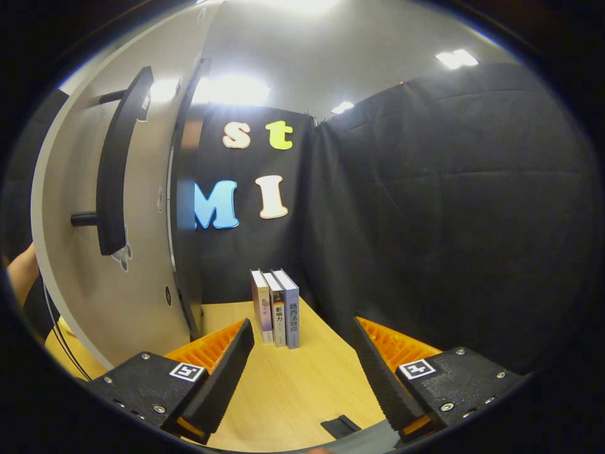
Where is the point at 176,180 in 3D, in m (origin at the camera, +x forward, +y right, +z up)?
(0.348, -0.264, 0.113)

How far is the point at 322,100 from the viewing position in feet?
7.60

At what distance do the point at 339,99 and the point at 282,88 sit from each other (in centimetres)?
85.0

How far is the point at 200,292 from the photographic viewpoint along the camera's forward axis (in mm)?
597

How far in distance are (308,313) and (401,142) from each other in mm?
936

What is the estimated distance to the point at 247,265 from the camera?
1.04 metres

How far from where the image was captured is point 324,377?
387 millimetres

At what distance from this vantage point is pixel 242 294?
3.317 ft

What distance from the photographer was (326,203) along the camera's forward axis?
1.13 meters

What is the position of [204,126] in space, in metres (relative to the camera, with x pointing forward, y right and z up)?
(0.950, -0.583, 0.686)

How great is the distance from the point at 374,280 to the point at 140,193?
3.023ft

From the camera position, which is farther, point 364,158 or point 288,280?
point 364,158

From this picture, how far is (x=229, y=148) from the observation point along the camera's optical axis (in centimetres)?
103.0

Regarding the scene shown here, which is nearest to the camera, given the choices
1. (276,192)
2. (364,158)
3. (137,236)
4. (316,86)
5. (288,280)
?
(137,236)

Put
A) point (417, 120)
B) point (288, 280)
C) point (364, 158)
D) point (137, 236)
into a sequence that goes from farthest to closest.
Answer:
point (364, 158), point (417, 120), point (288, 280), point (137, 236)

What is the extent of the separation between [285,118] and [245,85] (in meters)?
1.40

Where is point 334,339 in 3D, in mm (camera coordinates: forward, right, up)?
(568, 108, -428)

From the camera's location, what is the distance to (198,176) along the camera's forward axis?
944 mm

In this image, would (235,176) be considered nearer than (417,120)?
No

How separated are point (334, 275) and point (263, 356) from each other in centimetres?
64.1

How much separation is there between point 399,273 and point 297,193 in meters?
0.77

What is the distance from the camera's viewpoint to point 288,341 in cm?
52.0
